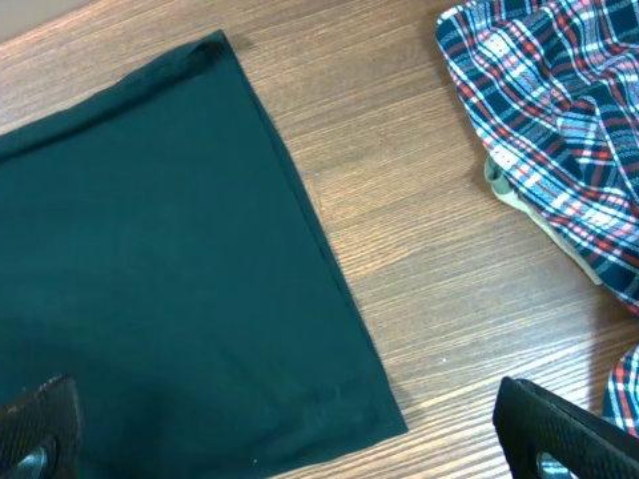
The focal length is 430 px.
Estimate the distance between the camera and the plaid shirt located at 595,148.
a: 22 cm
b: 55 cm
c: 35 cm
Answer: c
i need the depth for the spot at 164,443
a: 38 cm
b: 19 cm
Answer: a
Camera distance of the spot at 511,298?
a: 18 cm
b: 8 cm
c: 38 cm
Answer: c
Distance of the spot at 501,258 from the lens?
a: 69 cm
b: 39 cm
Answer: b
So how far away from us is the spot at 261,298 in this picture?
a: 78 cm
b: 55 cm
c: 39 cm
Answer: c
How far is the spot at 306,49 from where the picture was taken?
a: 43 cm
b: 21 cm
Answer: a
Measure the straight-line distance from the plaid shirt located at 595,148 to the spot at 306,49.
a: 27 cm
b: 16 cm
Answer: a
